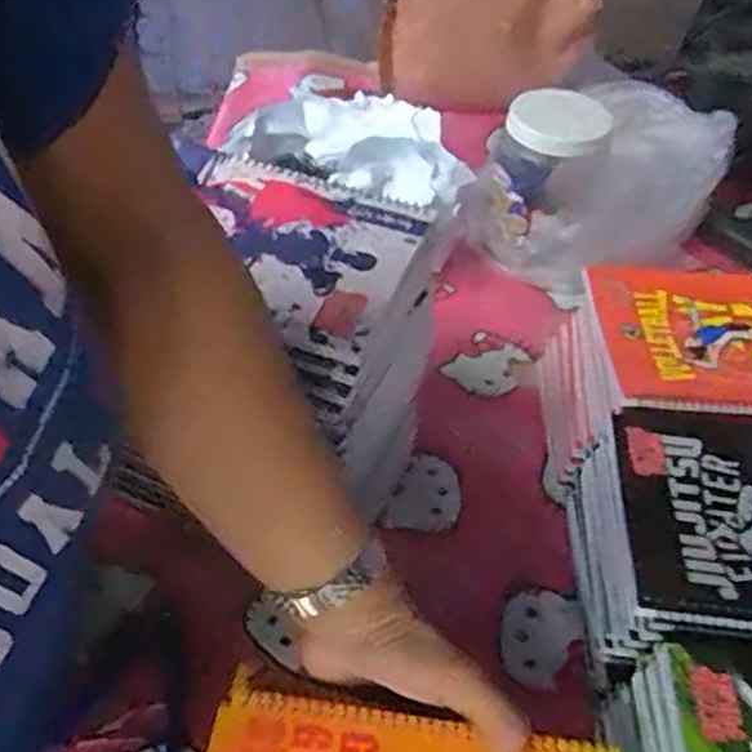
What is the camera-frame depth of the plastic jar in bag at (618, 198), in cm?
82.2
